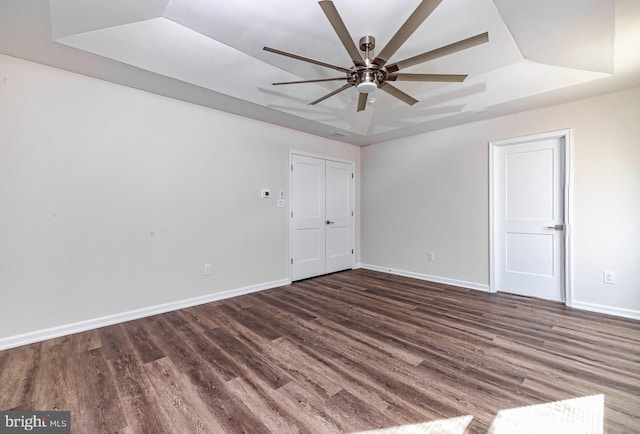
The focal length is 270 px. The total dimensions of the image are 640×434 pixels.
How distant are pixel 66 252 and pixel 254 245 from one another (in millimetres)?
2014

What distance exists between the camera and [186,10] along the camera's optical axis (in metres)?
2.21

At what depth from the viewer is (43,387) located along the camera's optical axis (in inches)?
71.4

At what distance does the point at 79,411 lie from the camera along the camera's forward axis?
1596mm

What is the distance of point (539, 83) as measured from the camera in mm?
2971

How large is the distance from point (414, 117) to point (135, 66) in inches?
135

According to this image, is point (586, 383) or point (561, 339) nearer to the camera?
point (586, 383)

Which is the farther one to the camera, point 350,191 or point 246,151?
point 350,191

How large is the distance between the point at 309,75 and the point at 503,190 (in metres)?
3.08

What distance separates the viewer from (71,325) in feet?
8.55

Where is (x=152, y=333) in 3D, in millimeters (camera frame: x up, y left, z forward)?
(-1117, 1606, 2607)

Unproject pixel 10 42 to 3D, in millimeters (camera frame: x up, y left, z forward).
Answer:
(1412, 2505, 2201)

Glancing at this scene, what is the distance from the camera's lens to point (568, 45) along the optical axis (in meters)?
2.46

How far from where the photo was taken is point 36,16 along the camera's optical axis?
6.37 feet

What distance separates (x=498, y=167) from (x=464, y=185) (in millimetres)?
487

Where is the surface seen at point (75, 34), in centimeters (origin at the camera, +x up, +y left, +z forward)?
(146, 195, 217)

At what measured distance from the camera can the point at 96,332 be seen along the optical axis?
263 cm

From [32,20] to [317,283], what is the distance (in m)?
4.04

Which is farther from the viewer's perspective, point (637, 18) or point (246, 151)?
point (246, 151)

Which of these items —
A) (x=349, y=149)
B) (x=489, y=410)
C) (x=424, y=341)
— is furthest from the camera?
(x=349, y=149)

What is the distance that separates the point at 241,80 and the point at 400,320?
316 cm

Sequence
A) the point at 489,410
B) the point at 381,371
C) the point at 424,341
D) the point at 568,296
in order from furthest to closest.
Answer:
1. the point at 568,296
2. the point at 424,341
3. the point at 381,371
4. the point at 489,410

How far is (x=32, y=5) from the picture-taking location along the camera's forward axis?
6.07ft
